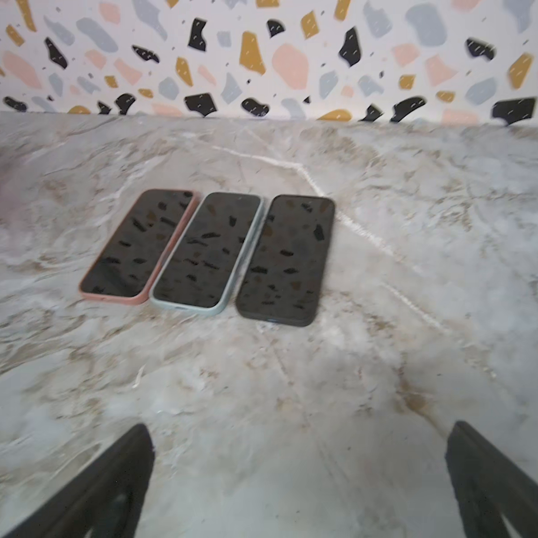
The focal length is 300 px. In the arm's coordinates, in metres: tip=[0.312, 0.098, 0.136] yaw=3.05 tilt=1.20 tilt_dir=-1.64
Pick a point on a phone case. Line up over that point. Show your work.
Phone case: pixel (245, 253)
Spot straight below the gripper: (309, 498)
Offset right in the picture: about -0.060 m
Offset up in the picture: about 0.190 m
Picture right, in the arm's axes = (cos(yaw), sin(yaw)) = (cos(3.05), sin(3.05)) = (-0.996, 0.091)
Picture up, in the arm's axes = (-sin(yaw), cos(yaw)) = (-0.091, -0.996)
Move = offset right * picture right + offset up * picture up = -0.060 * (-0.996, 0.091) + 0.190 * (-0.091, -0.996) = (0.042, -0.195) m
Target = tip + move = (0.312, 0.098) + (0.042, -0.195) = (0.354, -0.097) m
Length of the move = sqrt(0.042^2 + (-0.195)^2) = 0.199 m
Lined up already (within 0.02 m)? 0.199 >= 0.02, so no
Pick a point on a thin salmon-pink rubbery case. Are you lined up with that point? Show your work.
Thin salmon-pink rubbery case: pixel (141, 297)
Spot straight below the gripper: (309, 498)
Offset right in the picture: about -0.156 m
Offset up in the picture: about 0.146 m
Picture right, in the arm's axes = (cos(yaw), sin(yaw)) = (cos(3.05), sin(3.05)) = (-0.996, 0.091)
Picture up, in the arm's axes = (-sin(yaw), cos(yaw)) = (-0.091, -0.996)
Move = offset right * picture right + offset up * picture up = -0.156 * (-0.996, 0.091) + 0.146 * (-0.091, -0.996) = (0.142, -0.160) m
Target = tip + move = (0.312, 0.098) + (0.142, -0.160) = (0.454, -0.062) m
Length of the move = sqrt(0.142^2 + (-0.160)^2) = 0.214 m
Lined up (within 0.02 m)? 0.214 >= 0.02, so no
